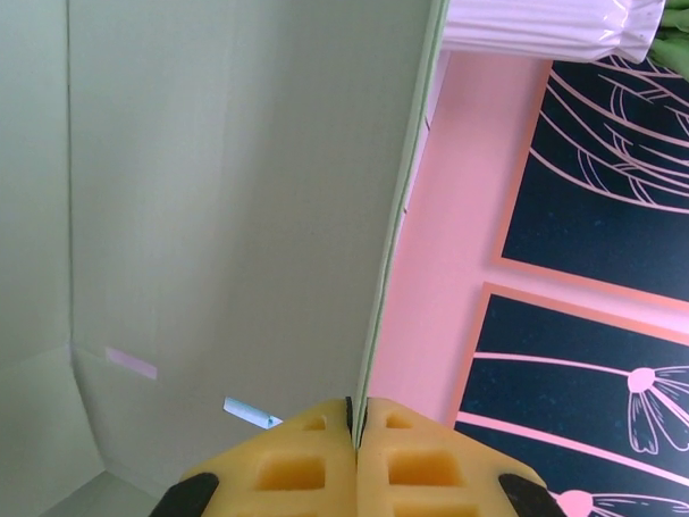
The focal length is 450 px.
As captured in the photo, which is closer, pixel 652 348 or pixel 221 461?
pixel 221 461

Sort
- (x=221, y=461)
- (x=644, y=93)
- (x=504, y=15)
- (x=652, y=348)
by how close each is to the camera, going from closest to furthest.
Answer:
(x=221, y=461), (x=504, y=15), (x=652, y=348), (x=644, y=93)

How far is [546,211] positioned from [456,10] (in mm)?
240

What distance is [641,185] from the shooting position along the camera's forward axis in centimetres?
48.1

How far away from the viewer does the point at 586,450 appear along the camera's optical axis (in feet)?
1.517

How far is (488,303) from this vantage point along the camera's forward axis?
20.10 inches

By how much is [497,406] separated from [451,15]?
0.397 meters

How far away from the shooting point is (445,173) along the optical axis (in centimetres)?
54.4

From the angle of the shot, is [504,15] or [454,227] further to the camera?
[454,227]

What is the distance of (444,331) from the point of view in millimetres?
520

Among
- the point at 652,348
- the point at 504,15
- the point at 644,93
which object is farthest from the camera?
the point at 644,93

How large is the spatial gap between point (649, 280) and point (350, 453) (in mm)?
511

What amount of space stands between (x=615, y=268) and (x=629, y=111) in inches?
6.95

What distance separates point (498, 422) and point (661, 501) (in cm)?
16.5

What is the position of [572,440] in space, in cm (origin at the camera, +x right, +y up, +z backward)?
(24.1, -19.2, -46.7)

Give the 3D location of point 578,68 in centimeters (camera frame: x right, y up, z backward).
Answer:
(27.1, 22.0, -51.7)

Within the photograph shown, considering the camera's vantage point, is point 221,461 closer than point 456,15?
Yes

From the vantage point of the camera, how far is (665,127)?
0.482m

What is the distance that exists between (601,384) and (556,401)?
4.8 cm

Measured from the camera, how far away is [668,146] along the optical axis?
47.8 cm

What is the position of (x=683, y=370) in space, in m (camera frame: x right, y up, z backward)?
(0.343, -0.114, -0.446)

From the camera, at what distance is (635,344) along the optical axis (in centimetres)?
46.2

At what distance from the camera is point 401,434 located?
74 millimetres
